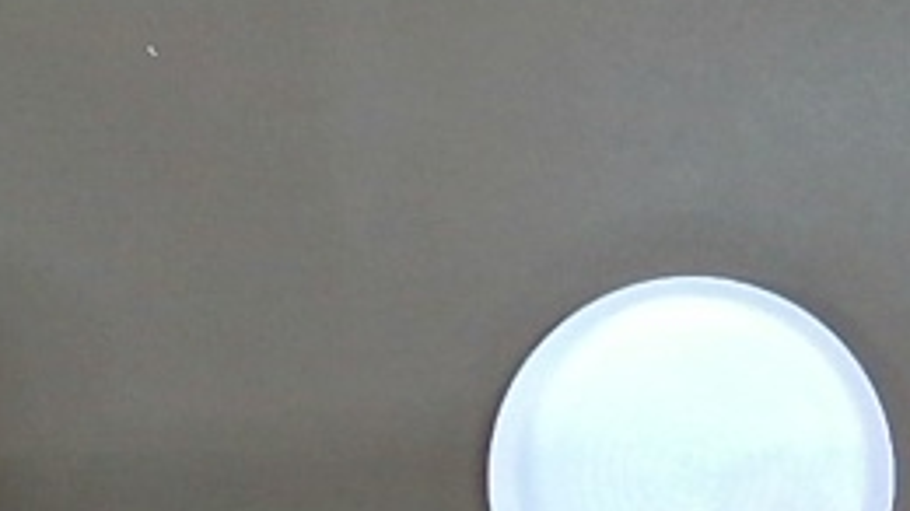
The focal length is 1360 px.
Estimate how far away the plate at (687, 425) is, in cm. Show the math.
Real size ≈ 18.4 cm
Edge pixels: (491, 477), (894, 477)
Size in pixels = 894 − 491 = 403 px
Depth = focal length × real size / size in pixels = 1360 × 18.4 / 403 = 62.1 cm
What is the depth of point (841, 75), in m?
0.620
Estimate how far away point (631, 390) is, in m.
0.630
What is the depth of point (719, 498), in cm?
63.3
